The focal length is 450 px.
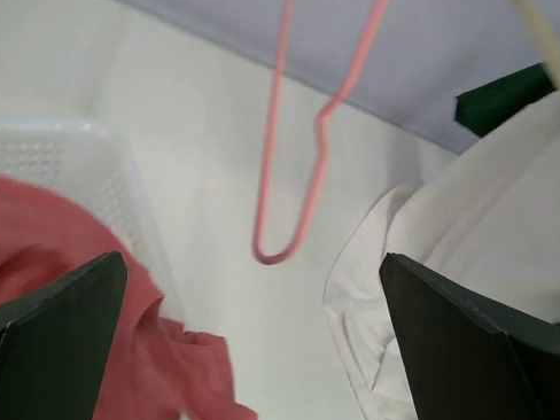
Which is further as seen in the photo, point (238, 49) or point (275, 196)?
point (238, 49)

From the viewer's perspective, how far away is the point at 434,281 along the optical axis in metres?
0.112

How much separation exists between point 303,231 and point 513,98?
377 mm

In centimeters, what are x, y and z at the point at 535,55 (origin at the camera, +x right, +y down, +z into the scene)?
(43.7, -26.5, 77.4)

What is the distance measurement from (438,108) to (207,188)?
1.784 ft

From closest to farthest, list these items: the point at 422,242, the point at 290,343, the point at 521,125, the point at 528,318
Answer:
1. the point at 528,318
2. the point at 290,343
3. the point at 521,125
4. the point at 422,242

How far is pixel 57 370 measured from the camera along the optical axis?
0.097m

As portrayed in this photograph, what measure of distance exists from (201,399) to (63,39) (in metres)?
0.483

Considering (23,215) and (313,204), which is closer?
(23,215)

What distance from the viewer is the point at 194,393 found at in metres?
0.259

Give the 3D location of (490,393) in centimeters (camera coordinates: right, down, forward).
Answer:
(3.9, 3.4, 8.4)

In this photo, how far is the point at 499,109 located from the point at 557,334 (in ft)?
2.284

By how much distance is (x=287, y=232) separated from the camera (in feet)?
1.992

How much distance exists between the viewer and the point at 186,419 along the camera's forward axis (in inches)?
9.91

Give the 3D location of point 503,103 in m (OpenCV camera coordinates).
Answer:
(0.338, -0.161, 0.686)

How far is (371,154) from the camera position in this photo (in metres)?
0.797

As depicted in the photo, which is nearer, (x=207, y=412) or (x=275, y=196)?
(x=207, y=412)

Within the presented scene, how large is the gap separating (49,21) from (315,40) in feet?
1.311

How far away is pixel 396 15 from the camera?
699 mm

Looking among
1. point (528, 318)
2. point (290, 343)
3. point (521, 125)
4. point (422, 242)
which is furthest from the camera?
point (422, 242)

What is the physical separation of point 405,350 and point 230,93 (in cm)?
58.6

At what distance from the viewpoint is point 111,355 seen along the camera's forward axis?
0.241m

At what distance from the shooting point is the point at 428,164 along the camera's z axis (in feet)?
2.918
